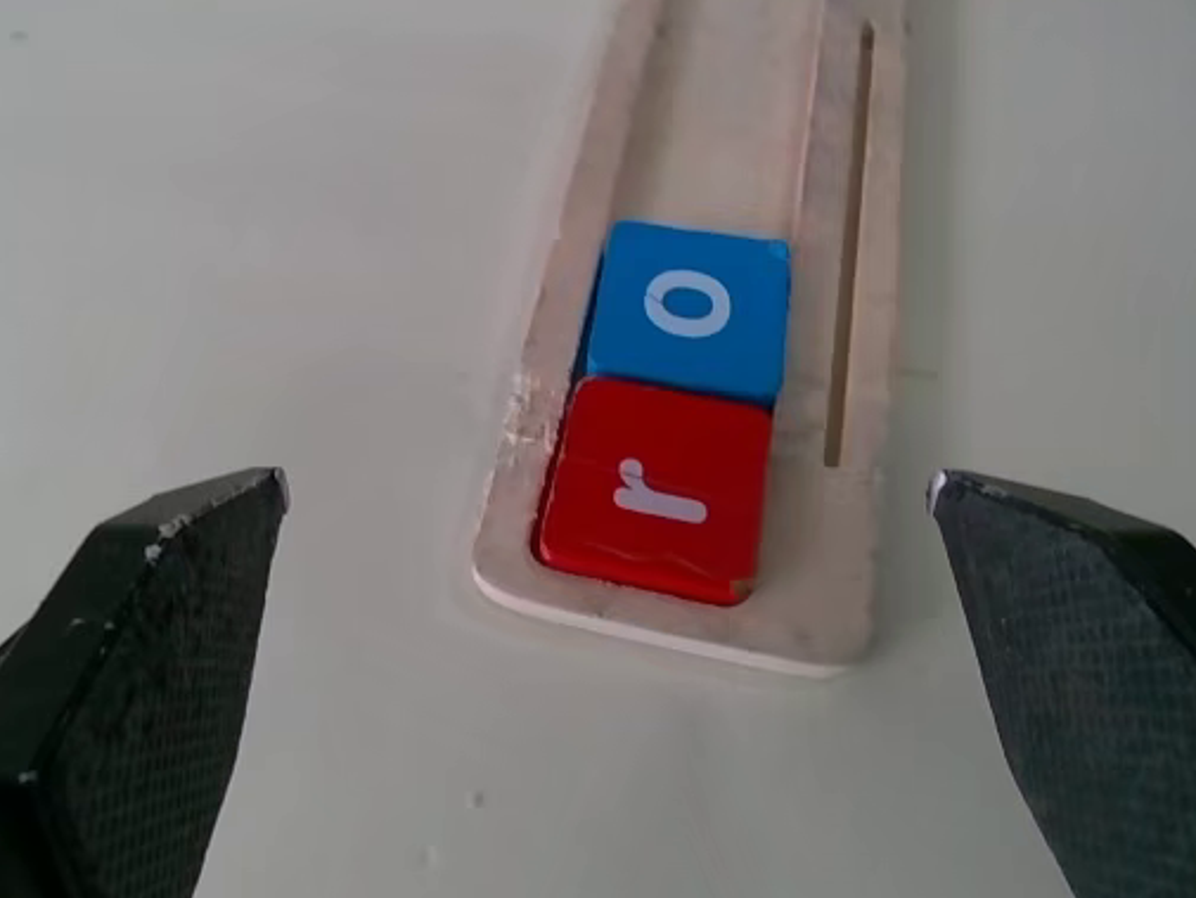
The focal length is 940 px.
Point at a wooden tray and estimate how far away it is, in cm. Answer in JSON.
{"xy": [749, 91], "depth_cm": 17.7}
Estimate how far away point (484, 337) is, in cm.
15.7
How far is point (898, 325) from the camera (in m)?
0.157
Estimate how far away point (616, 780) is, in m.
0.124
